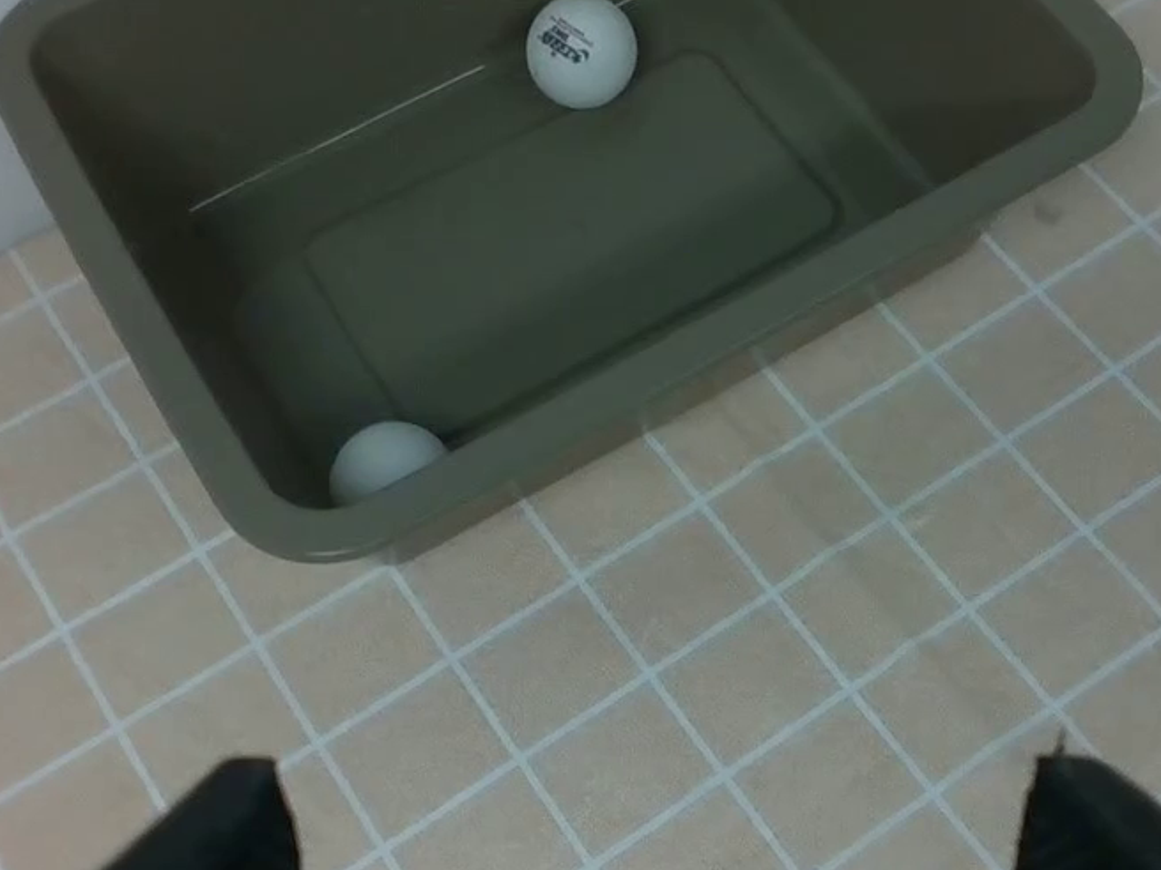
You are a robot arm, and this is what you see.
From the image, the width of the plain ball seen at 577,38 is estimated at 1.6 inches.
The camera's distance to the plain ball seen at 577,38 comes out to 22.3 inches.
